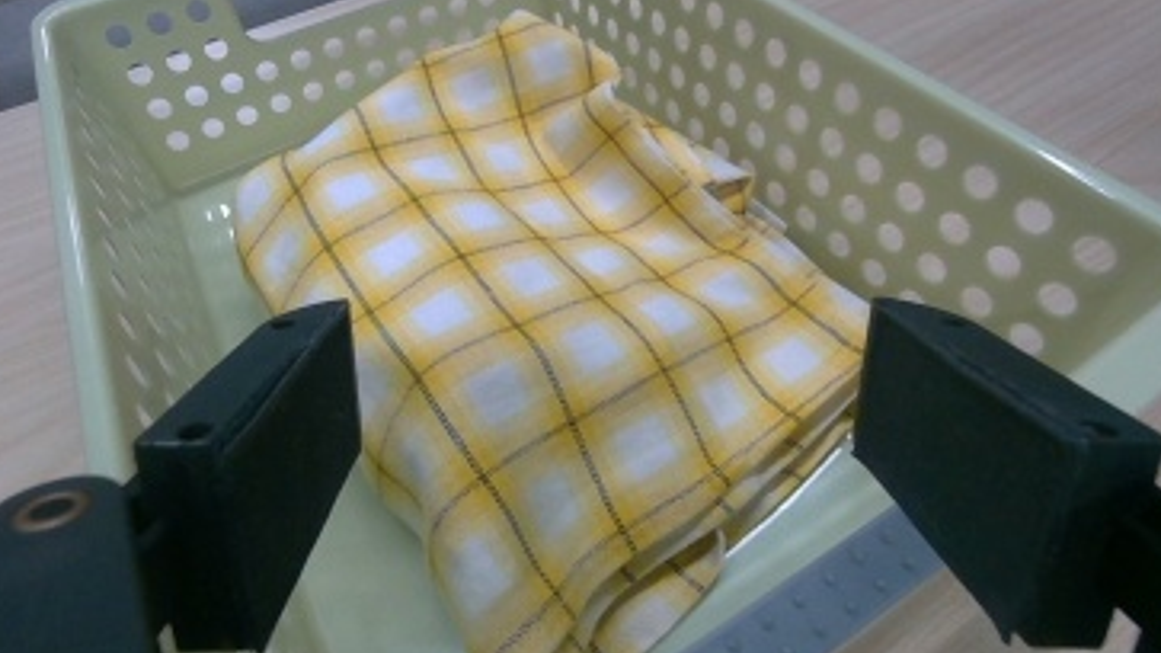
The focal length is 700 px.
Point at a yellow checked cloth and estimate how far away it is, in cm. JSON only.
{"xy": [606, 344], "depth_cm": 18.4}
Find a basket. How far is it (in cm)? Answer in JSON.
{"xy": [941, 212], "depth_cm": 18.7}
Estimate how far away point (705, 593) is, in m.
0.180
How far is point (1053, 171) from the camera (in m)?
0.158
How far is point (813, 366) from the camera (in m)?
0.203
